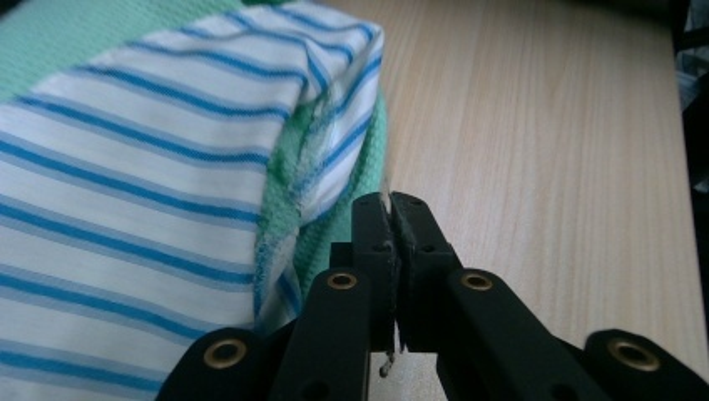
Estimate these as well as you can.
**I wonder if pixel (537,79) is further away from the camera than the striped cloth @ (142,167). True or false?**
true

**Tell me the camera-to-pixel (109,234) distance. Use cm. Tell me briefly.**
Somewhere near 8.8 cm.

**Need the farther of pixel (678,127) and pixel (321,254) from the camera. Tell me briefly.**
Pixel (678,127) sits farther back.

